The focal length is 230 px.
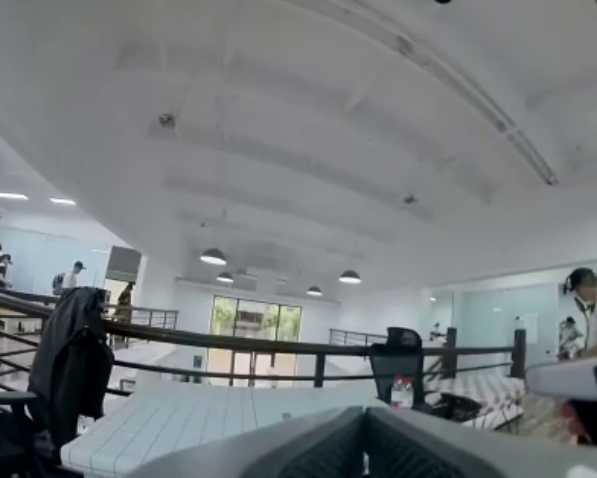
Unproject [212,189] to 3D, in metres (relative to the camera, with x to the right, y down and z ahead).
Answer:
(-1.603, -0.940, 4.431)

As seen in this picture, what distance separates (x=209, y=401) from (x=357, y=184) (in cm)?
367.8

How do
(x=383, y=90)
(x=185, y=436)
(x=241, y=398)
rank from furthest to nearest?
(x=383, y=90) > (x=241, y=398) > (x=185, y=436)

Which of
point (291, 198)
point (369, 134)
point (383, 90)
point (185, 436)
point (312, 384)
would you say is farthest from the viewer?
point (291, 198)

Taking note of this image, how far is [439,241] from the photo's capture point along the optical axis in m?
3.975

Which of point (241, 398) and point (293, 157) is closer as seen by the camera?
point (241, 398)

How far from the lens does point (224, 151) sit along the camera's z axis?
361.9 cm

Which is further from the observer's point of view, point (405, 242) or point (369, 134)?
point (405, 242)

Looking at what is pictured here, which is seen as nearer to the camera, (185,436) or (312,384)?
(185,436)

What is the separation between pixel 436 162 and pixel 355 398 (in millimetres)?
3230

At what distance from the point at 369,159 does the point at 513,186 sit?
2.392 m

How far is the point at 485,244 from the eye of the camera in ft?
9.871

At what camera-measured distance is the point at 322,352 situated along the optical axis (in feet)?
4.425

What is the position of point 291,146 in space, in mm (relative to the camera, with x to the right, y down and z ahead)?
(-129, -1342, 3421)

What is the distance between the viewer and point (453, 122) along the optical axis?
2.287m

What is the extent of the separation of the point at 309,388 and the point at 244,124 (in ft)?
10.562

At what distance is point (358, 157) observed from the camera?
333.2 cm

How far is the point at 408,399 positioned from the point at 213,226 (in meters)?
5.383

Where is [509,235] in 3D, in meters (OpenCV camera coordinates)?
(3.157, -0.236, 2.626)

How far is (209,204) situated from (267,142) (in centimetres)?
209.0

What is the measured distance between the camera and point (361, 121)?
2743 millimetres

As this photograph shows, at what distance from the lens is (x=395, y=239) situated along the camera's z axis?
17.116 ft

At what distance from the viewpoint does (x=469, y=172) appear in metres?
2.890
